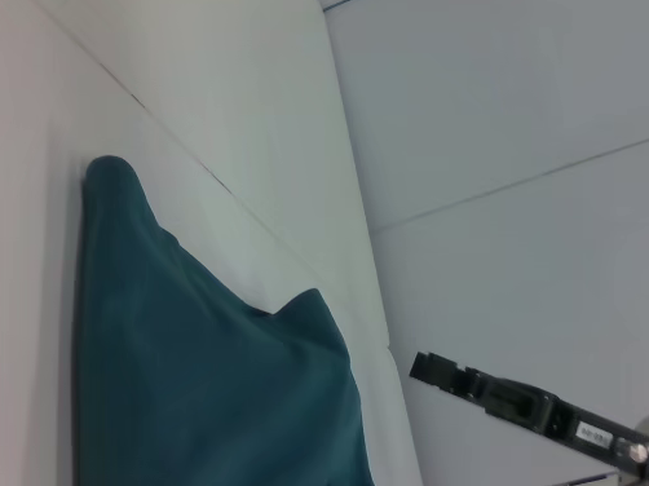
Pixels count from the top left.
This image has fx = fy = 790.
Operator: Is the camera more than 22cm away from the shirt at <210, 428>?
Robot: yes
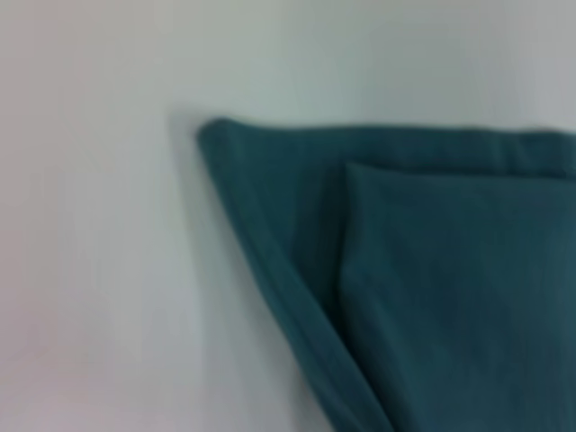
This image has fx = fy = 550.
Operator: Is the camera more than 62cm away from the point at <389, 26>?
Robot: no
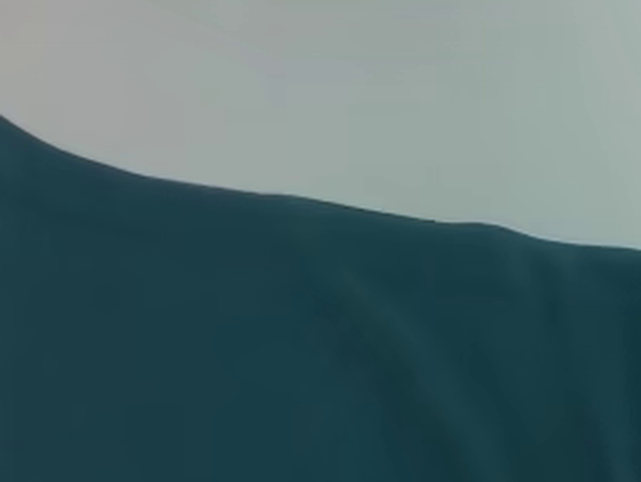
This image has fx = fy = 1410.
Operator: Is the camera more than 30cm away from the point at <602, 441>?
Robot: yes
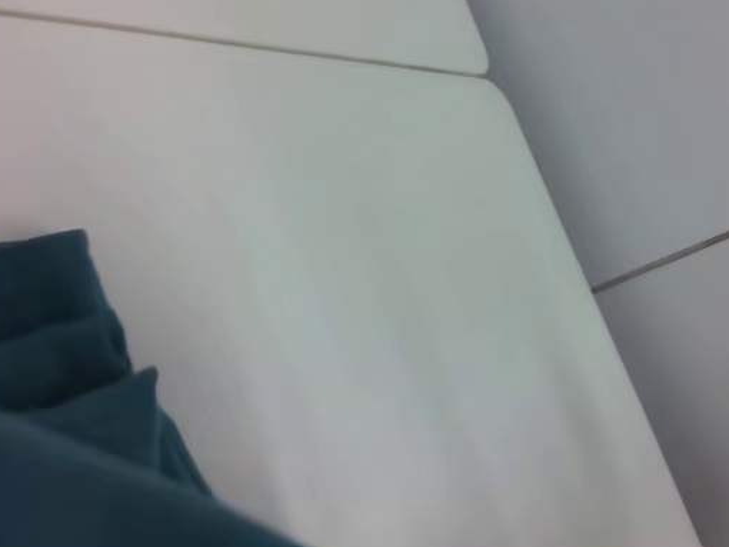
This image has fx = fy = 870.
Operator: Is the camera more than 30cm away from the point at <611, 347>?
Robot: yes
